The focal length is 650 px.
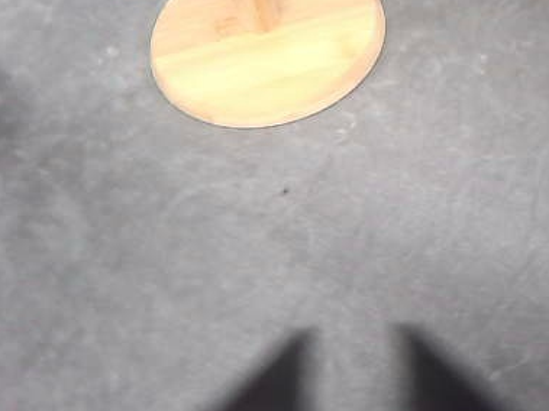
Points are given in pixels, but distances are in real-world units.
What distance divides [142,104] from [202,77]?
0.043 metres

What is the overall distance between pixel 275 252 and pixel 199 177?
2.72 inches

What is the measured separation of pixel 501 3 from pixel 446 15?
0.117 feet

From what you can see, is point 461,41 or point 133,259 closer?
point 133,259

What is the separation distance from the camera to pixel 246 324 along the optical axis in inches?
12.67

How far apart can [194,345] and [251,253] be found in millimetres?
53

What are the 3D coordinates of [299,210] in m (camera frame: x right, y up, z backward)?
(0.013, -0.003, -0.350)

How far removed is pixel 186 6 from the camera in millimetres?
437

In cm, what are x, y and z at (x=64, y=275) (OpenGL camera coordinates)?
(-10.8, -3.6, -36.0)

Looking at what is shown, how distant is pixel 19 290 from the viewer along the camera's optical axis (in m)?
0.361

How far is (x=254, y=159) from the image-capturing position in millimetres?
375

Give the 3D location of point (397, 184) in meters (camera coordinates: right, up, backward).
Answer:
(0.066, 0.011, -0.345)

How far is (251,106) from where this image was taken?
38.2 cm

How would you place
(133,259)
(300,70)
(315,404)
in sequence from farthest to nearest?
(300,70), (133,259), (315,404)

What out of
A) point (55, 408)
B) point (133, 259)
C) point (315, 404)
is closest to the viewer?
point (315, 404)

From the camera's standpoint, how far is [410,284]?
12.35 inches

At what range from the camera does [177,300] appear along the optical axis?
33.8 cm

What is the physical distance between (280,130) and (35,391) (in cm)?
18.2

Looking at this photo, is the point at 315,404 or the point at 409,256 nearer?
the point at 315,404

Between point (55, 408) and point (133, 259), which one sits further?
point (133, 259)

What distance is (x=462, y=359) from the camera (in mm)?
289

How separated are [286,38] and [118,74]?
11.3 centimetres

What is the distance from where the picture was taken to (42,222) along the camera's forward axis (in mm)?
382
